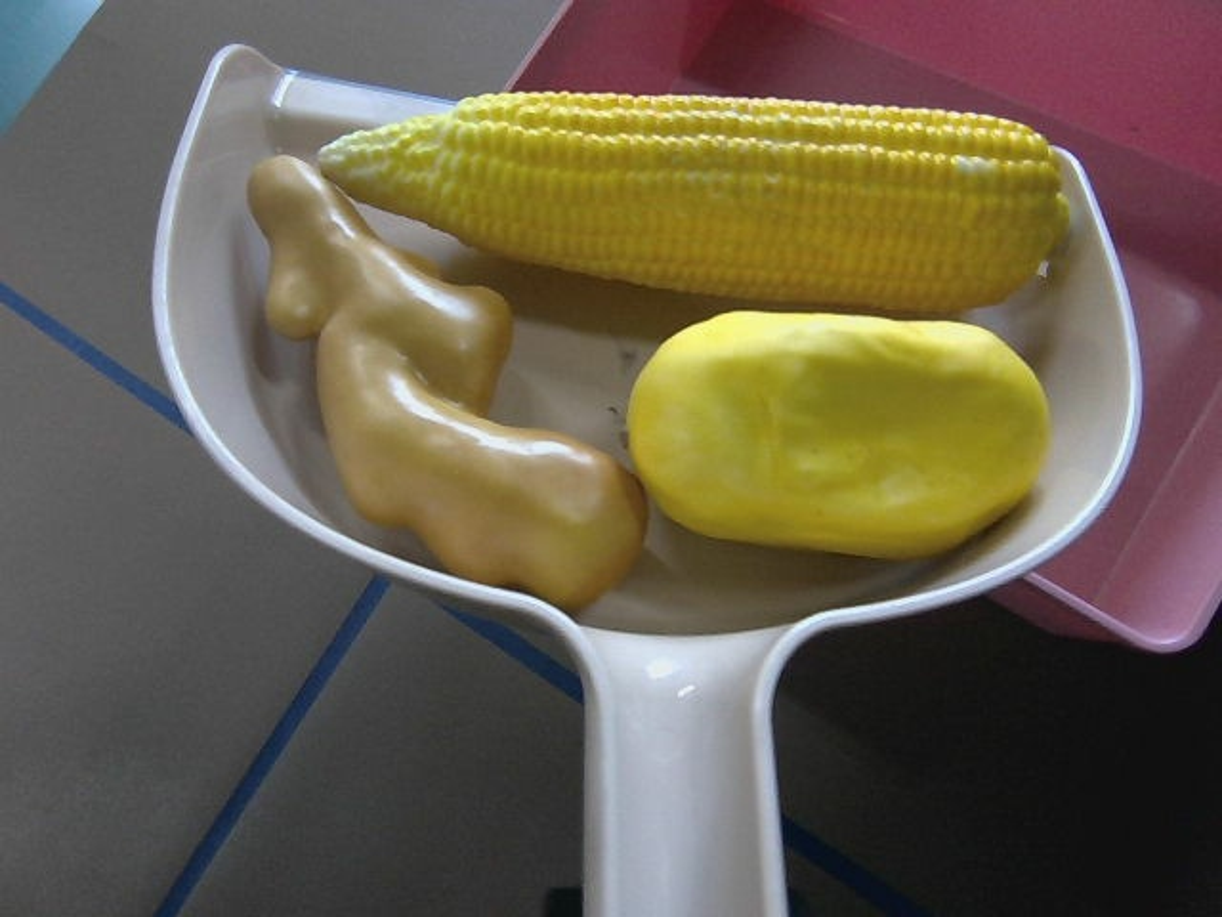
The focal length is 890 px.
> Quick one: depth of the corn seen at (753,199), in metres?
That's 0.21m.
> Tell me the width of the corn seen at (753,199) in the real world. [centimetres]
It's about 5cm across.
